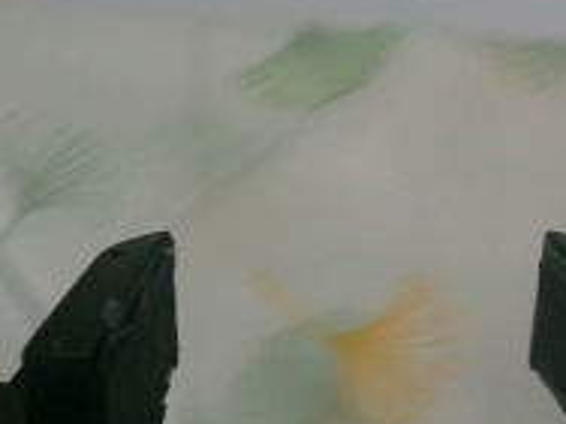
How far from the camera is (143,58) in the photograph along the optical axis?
0.263 metres

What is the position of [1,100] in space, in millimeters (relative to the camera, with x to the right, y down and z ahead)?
(-109, -43, 258)

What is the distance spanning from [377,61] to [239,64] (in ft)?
0.174

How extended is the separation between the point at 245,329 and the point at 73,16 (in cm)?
15.9

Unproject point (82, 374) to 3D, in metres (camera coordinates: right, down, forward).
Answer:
(-0.021, 0.017, 0.067)

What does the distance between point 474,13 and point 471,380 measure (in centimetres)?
14.7

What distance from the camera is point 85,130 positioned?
24.6 cm

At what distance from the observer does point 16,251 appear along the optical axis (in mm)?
224

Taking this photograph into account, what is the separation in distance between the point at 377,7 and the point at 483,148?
77 millimetres

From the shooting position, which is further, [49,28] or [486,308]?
[49,28]

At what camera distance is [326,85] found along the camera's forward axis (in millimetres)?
247

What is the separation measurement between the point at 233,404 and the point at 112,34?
0.161 meters

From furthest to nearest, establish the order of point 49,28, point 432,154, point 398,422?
1. point 49,28
2. point 432,154
3. point 398,422

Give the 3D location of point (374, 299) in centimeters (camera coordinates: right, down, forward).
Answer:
(2.9, 2.8, 20.4)

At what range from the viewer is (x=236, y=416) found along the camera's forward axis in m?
0.189

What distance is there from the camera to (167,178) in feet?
0.759

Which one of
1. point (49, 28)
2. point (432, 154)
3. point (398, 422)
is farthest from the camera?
point (49, 28)

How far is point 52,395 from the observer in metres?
0.068

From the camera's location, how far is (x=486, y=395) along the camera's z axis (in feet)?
0.618

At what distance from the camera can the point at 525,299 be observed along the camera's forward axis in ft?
0.663

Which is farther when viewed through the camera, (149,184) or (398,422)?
(149,184)

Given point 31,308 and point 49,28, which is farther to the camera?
point 49,28

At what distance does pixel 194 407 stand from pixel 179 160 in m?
0.088
